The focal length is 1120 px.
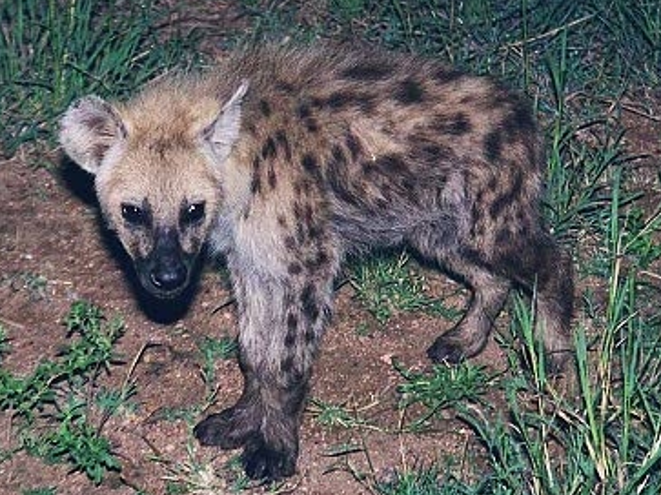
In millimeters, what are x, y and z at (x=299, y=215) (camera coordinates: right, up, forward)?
(-98, 101, 3536)

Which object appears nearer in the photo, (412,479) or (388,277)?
(412,479)

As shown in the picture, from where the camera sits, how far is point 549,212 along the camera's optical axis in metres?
4.26

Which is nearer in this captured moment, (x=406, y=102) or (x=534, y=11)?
(x=406, y=102)

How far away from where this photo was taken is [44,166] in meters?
4.42

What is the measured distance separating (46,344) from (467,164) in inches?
60.5

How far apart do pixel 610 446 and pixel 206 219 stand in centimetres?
141

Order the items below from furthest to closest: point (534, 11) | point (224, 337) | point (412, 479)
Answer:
1. point (534, 11)
2. point (224, 337)
3. point (412, 479)

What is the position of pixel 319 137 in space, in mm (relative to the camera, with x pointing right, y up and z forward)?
(-36, 358, 3631)

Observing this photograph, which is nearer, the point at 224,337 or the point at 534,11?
the point at 224,337

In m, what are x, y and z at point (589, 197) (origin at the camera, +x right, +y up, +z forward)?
(0.99, 0.19, 4.28)

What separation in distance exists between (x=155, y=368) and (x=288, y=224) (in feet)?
2.40

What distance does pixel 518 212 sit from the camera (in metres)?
3.67

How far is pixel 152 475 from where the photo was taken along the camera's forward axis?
11.3 ft

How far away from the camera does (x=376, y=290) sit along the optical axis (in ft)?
13.7

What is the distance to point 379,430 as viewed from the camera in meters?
3.64

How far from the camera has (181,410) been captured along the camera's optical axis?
368 centimetres

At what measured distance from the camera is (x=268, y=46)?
395 cm

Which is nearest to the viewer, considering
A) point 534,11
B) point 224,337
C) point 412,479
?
point 412,479

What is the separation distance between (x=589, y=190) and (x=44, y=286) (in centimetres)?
204

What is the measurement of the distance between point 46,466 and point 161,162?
38.7 inches

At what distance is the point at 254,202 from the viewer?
351 centimetres

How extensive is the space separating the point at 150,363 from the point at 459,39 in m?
2.06
